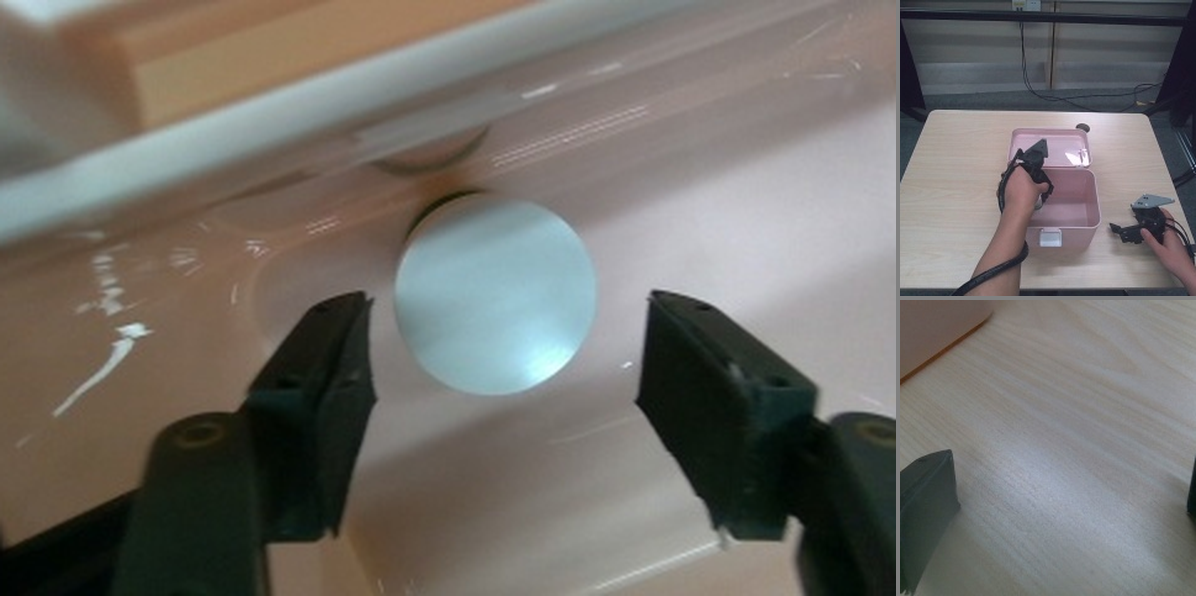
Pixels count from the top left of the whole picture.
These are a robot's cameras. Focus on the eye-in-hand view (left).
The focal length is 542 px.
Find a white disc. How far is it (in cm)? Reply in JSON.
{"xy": [496, 296], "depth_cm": 10.6}
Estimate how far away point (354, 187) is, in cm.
15.2
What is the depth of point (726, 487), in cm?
7.4
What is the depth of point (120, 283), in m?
0.152
